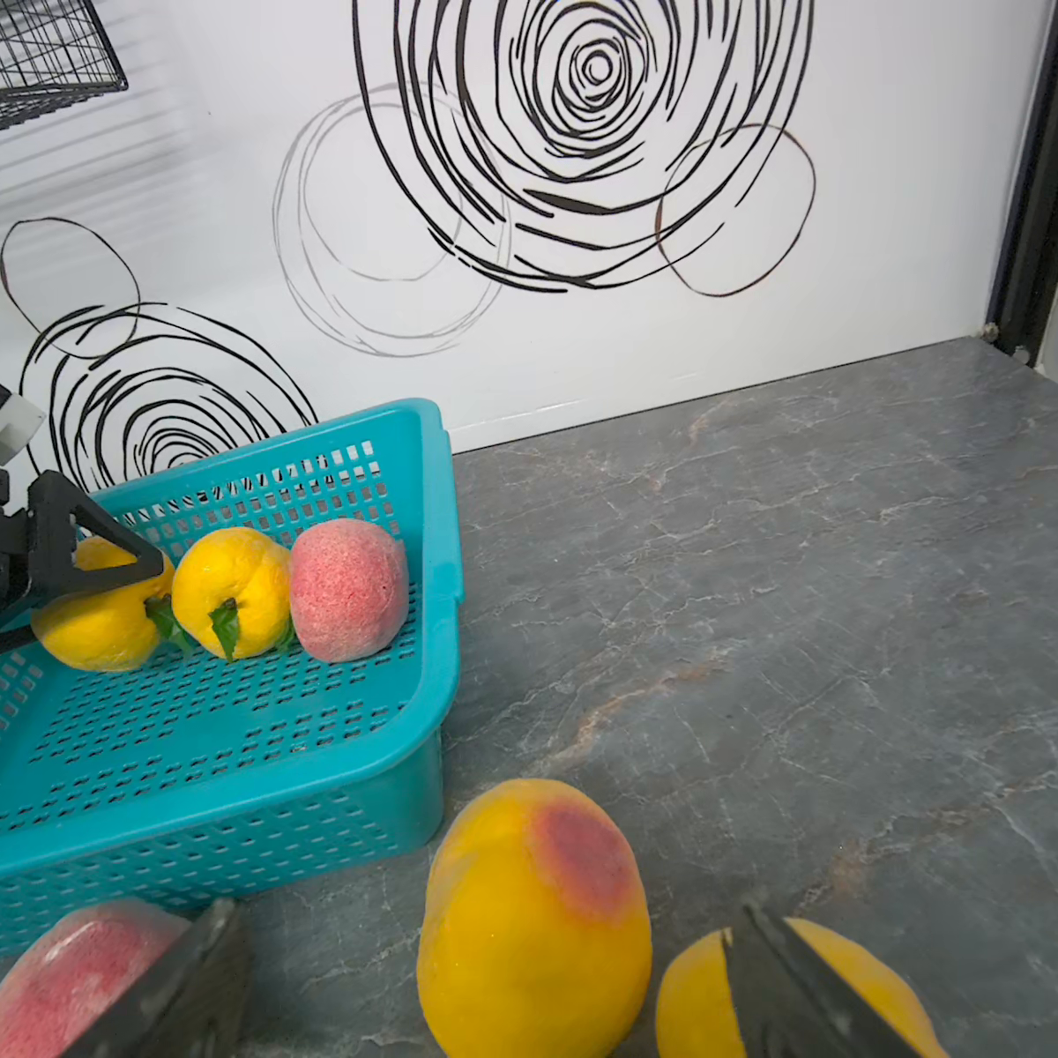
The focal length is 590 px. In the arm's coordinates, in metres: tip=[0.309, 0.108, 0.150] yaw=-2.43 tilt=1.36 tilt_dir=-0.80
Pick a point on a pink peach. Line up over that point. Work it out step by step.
Pink peach: pixel (346, 556)
Spot straight below the gripper: (610, 1041)
Offset right in the image ≈ -0.114 m
Offset up in the image ≈ 0.202 m
Image right, in the arm's axes = (cos(yaw), sin(yaw)) = (cos(-2.43), sin(-2.43)) = (-0.757, -0.653)
Image up, in the arm's axes = (-sin(yaw), cos(yaw)) = (0.653, -0.757)
Move = offset right * image right + offset up * image up = -0.114 * (-0.757, -0.653) + 0.202 * (0.653, -0.757) = (0.218, -0.078) m
New position = tip + move = (0.309, 0.108) + (0.218, -0.078) = (0.527, 0.030) m
Length of the move = sqrt(0.218^2 + (-0.078)^2) = 0.232 m
Already lined up (within 0.02 m)? 0.232 >= 0.02, so no
